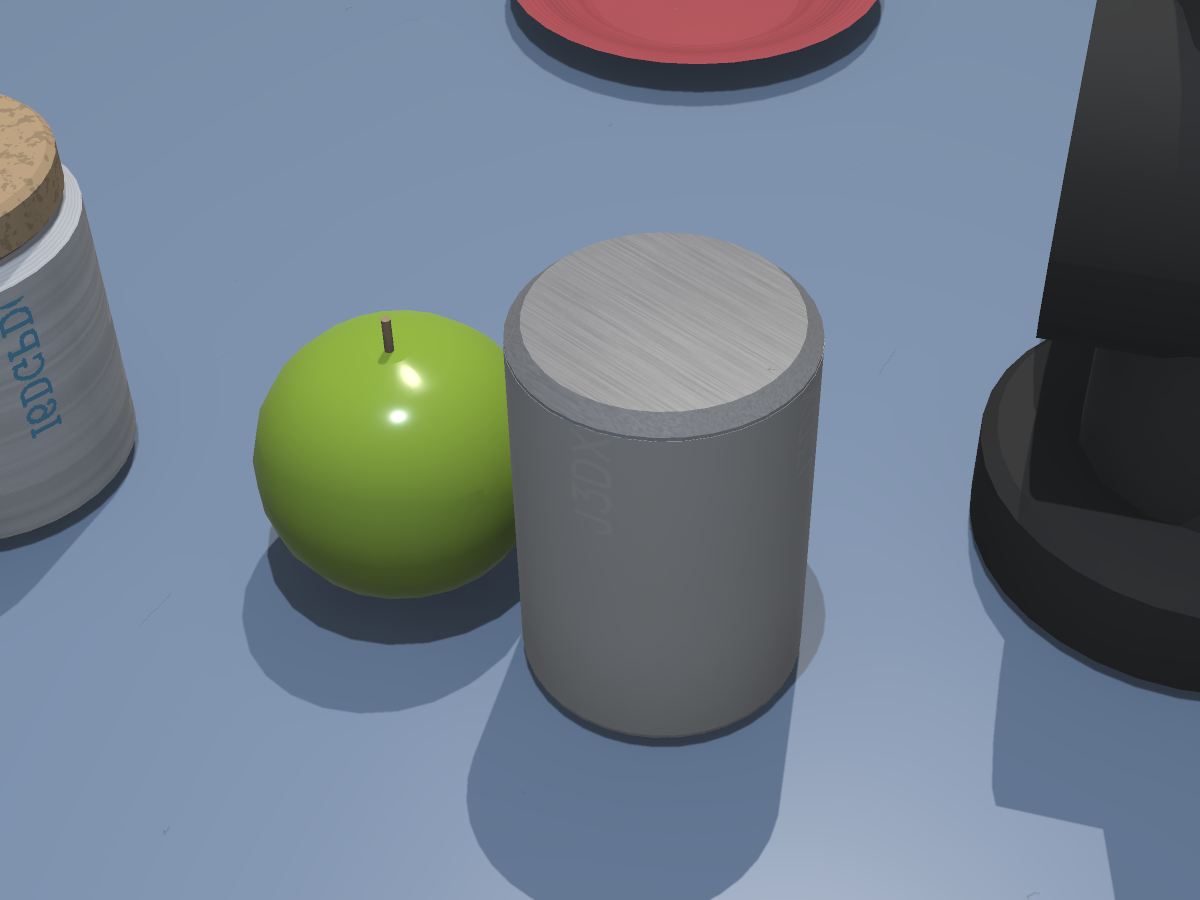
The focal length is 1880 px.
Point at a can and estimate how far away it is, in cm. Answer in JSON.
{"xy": [662, 478], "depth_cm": 41.5}
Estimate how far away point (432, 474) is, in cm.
47.1
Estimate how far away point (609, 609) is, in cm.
44.7
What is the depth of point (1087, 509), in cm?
49.0
